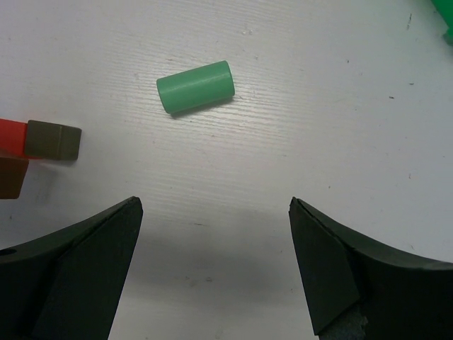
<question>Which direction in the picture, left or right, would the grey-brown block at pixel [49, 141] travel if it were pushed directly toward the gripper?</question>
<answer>right</answer>
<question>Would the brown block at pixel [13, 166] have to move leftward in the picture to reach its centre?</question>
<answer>no</answer>
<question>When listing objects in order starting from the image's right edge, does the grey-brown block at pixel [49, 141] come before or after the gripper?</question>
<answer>after</answer>
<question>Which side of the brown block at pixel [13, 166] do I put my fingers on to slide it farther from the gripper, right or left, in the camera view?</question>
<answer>right</answer>
